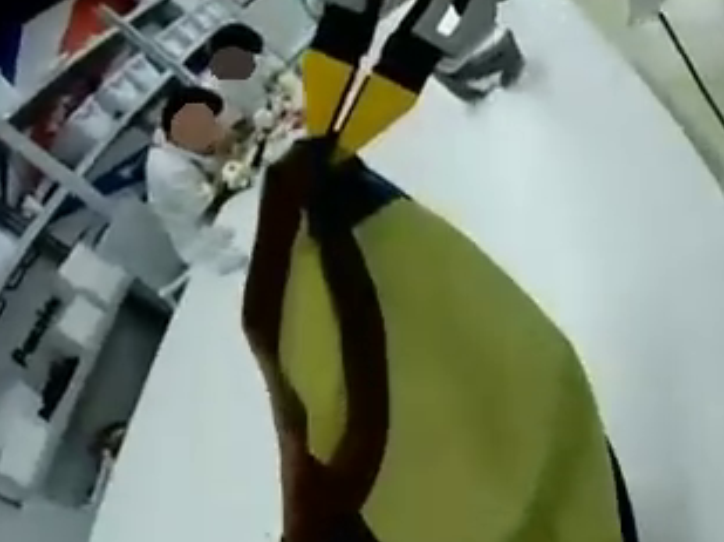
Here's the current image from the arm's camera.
**The point at (247, 38) is how far from the camera? Use m. Digits only.**
2.27

**Say whether the point at (26, 17) is located less than 5 m from the camera that shot this.**
yes

**In this picture, how far from the camera is the white table located at (711, 378)? Use m. Digits only.**
0.33

**How far off is the point at (148, 294) from whoever took this picture? Use m. Digits only.**
2.77

**From the camera, how far is the point at (444, 95)? Use m. Digits only.**
0.97

**How much distance lies between the white table located at (711, 378) and the point at (87, 465), point to point? Use m. Digits only.**
2.66

**dist the point at (444, 95) to the point at (26, 17)? Use m. Digits only.**
4.11

**i need the depth for the point at (434, 496)
Use m. Digits only.**
0.17

